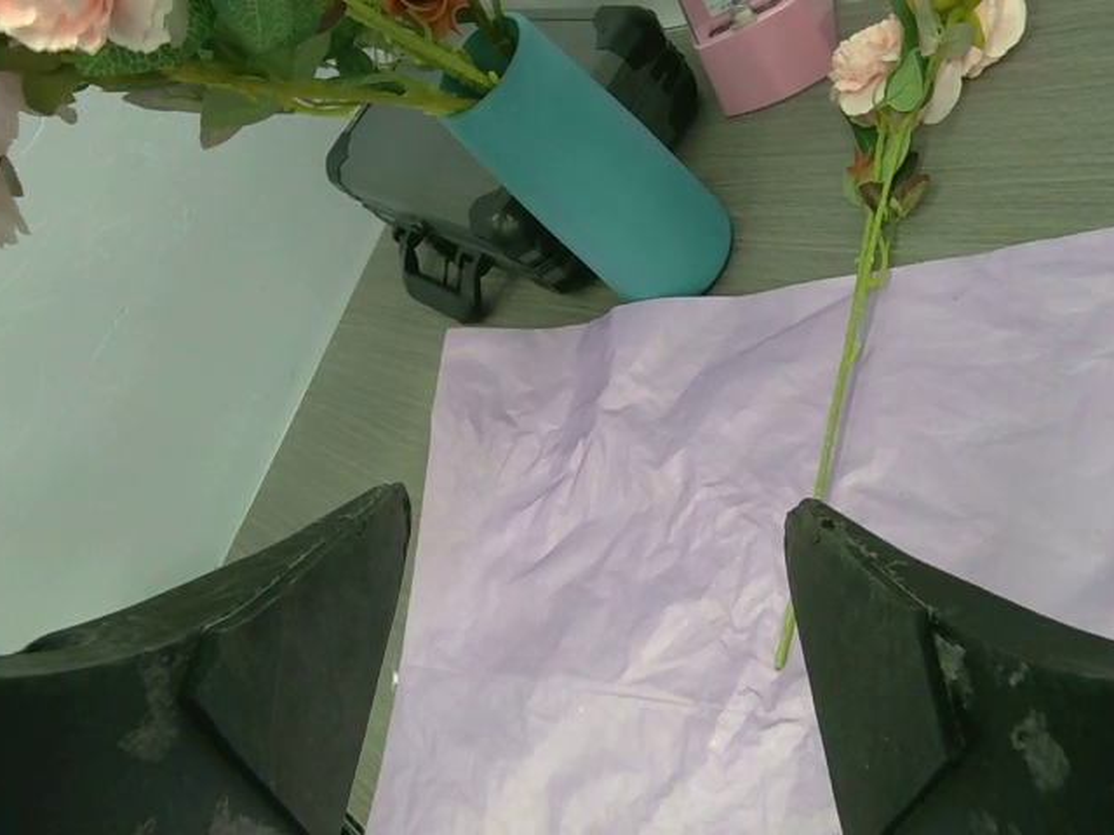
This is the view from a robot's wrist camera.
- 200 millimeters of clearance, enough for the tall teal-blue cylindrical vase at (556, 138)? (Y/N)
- Y.
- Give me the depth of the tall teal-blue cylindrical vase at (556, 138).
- Approximately 430 millimeters.
